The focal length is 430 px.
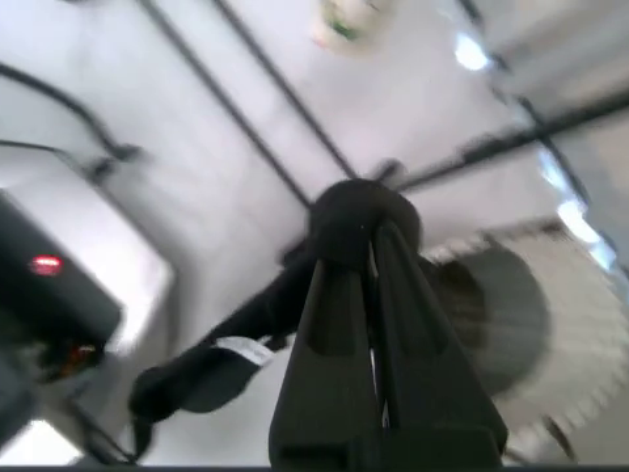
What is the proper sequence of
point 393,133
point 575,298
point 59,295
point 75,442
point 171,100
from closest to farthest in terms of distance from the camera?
point 75,442 < point 59,295 < point 575,298 < point 171,100 < point 393,133

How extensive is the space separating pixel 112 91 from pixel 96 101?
0.126 ft

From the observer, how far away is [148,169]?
35.10 inches

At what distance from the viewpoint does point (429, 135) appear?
46.16 inches

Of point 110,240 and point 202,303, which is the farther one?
point 202,303

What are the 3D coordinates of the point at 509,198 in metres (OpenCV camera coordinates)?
(0.584, -0.112, 1.258)

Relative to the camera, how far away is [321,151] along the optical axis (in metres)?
1.045

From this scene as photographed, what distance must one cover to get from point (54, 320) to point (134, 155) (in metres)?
0.396

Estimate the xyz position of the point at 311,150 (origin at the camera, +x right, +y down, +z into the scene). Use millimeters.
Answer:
(-7, -209, 1035)

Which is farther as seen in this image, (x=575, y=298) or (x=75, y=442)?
(x=575, y=298)

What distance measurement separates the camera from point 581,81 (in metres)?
1.133

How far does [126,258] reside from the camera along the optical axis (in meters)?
0.634

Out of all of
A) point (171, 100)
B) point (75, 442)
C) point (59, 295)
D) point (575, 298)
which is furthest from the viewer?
point (171, 100)

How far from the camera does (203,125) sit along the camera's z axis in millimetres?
942

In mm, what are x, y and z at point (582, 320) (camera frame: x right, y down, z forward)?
(521, 164, 807)

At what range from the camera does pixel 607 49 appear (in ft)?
3.270

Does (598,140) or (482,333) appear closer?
(482,333)

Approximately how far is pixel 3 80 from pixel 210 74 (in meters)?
0.391

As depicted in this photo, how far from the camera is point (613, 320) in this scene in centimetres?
75.5

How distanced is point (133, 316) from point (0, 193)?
242mm

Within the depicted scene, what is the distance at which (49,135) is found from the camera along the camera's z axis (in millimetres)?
825

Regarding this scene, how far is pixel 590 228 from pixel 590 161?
0.231 metres

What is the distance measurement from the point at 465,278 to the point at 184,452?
0.724 meters
